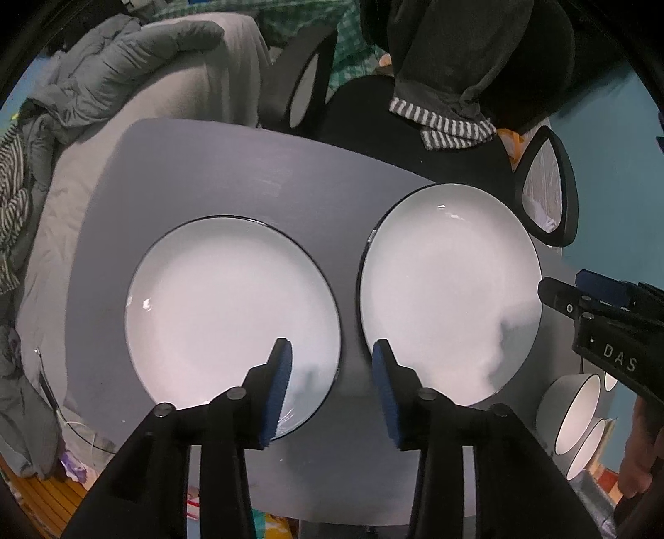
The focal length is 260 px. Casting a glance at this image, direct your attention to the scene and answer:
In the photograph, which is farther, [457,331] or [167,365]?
[457,331]

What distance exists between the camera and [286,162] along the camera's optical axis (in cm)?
19.0

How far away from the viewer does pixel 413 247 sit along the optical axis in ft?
0.551

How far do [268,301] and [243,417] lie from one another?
0.324ft

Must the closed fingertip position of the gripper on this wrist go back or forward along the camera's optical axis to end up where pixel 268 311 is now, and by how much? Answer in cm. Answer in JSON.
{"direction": "forward", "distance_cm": 3.1}

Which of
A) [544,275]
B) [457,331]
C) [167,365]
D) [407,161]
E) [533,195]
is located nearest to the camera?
[167,365]

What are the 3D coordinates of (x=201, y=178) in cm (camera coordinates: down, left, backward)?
(-8.4, 10.9, -18.5)

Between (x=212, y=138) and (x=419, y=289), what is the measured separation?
0.706 ft

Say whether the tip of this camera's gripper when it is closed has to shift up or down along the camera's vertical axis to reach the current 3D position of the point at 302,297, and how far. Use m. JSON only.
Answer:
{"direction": "up", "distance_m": 0.022}

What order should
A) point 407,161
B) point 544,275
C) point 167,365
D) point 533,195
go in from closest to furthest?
point 167,365 < point 544,275 < point 407,161 < point 533,195

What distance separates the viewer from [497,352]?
168mm

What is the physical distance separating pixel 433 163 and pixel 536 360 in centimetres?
38.7

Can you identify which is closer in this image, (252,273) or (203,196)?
(252,273)

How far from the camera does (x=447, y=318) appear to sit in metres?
0.177

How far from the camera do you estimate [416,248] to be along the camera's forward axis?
16.9cm

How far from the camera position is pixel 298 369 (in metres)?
0.160

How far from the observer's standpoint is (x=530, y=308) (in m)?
0.162

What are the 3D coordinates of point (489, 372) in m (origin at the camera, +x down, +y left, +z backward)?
(0.077, -0.129, -0.164)

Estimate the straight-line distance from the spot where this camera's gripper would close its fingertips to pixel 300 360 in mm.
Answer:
40

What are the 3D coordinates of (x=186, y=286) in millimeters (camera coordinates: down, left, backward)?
(6, 99, -157)

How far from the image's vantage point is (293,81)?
0.258 metres

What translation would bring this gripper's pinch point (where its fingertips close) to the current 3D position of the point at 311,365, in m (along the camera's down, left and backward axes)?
(0.023, 0.011, -0.027)

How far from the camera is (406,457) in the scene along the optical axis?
19.3 centimetres

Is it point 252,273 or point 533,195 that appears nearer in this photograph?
point 252,273

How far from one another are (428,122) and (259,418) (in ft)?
1.764

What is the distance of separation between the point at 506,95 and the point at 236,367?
2.198 feet

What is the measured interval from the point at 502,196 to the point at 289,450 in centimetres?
57.6
